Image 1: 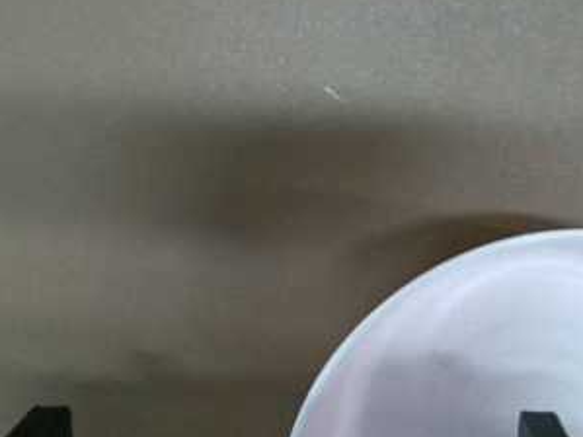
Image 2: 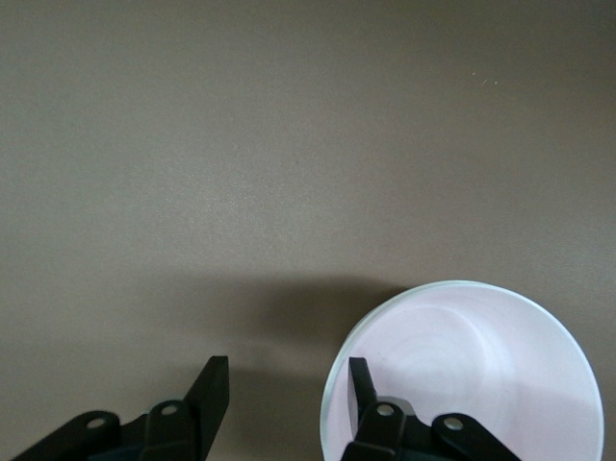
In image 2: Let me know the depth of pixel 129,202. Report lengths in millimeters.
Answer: Close to 195 mm.
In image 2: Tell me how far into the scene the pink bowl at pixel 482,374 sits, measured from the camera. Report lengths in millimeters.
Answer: The depth is 196 mm.
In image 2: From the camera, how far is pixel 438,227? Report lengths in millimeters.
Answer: It's about 206 mm away.
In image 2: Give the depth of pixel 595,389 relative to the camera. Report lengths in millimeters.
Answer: 160 mm, roughly.
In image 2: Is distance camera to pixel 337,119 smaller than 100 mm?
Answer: No.
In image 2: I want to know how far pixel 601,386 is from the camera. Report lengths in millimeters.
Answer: The camera is 211 mm from pixel 601,386.
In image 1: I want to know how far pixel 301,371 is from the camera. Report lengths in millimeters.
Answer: The camera is 198 mm from pixel 301,371.
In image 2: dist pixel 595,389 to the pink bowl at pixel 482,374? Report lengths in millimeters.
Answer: ~49 mm
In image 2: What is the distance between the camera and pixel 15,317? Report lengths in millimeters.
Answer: It's roughly 189 mm from the lens.
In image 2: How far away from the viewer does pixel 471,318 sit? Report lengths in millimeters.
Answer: Approximately 193 mm.
